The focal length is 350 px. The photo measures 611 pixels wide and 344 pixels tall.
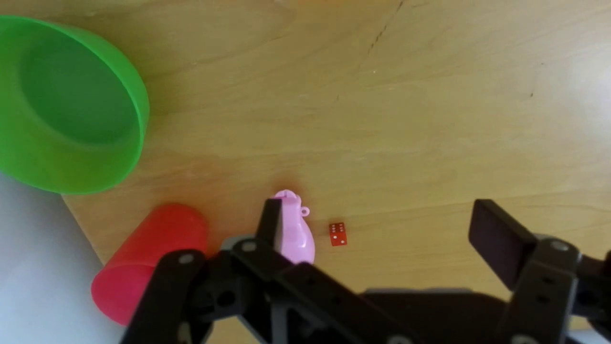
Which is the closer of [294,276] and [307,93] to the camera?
[294,276]

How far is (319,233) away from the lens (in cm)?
34.2

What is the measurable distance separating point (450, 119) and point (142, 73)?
0.238m

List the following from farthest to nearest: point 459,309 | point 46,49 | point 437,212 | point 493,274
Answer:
point 493,274, point 437,212, point 46,49, point 459,309

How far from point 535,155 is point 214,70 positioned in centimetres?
27.4

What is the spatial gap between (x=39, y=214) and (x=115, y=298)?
157mm

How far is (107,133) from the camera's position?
0.919 feet

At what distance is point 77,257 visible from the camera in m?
0.382

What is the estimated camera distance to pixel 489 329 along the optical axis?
3.24 inches

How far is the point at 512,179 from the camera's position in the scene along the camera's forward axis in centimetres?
31.2

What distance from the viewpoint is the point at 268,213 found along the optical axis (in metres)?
0.139

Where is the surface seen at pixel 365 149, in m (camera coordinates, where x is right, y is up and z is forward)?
(0.049, 0.020, 0.294)

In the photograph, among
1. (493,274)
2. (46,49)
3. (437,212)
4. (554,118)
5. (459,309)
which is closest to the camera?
(459,309)

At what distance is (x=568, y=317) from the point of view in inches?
3.08

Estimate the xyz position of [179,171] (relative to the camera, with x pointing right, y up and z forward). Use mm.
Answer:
(-110, 2, 301)

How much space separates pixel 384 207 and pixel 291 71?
0.495 feet

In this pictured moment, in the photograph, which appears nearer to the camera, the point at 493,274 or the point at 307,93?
the point at 307,93

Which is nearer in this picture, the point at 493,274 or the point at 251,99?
the point at 251,99

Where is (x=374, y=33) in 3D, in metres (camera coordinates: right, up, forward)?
(0.047, 0.098, 0.246)

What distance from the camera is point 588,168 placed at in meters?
0.308

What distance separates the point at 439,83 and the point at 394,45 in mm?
47

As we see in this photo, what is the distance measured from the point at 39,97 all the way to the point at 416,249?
1.154ft

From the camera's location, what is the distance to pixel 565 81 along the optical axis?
266 mm
